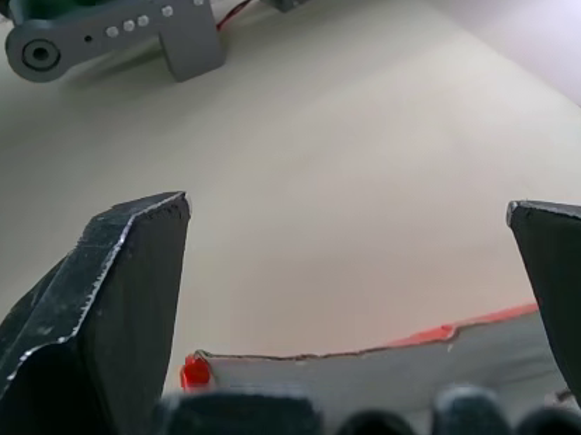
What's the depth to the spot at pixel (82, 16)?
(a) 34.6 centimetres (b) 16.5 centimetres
a
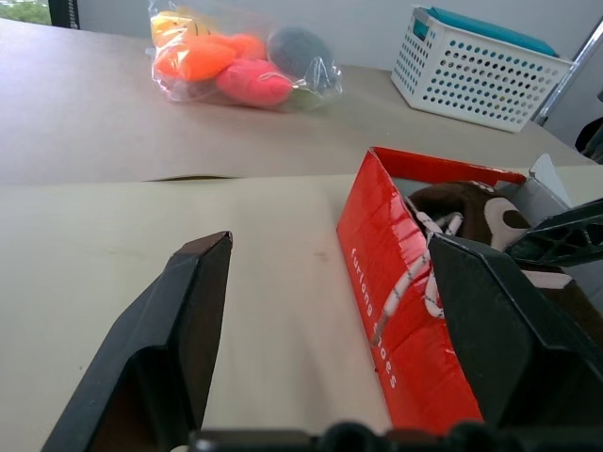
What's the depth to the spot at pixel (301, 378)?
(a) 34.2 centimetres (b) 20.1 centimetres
b
